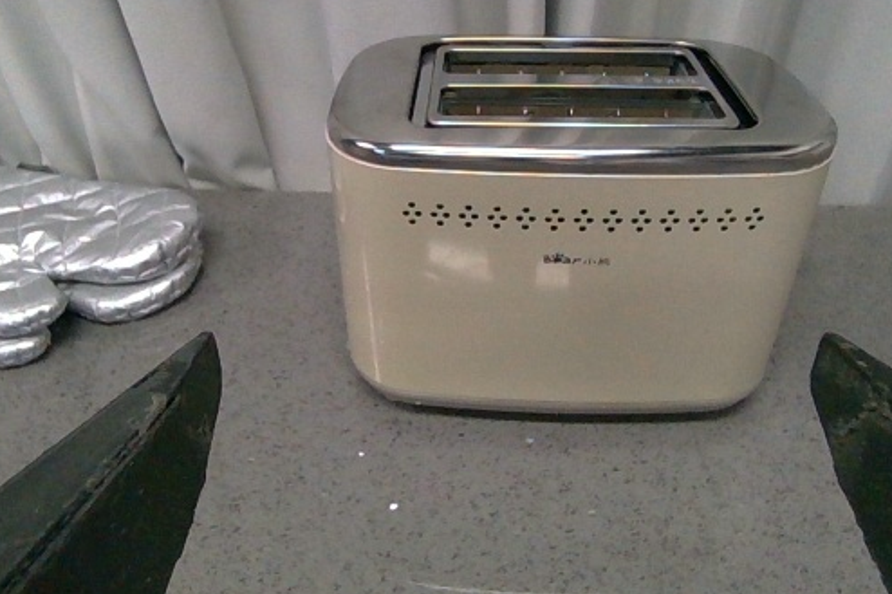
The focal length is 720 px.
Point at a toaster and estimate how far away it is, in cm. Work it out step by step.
Location: (576, 217)
Edge pixels: (336, 221), (808, 229)
Size in the image = √((808 − 336)² + (229 − 221)²) = 472 px
Actual size ≈ 23.1 cm
Distance = focal length × actual size ÷ size in the image = 720 × 23.1 ÷ 472 = 35.2 cm
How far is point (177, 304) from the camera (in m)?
0.507
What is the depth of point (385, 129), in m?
0.339
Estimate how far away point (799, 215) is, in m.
0.343
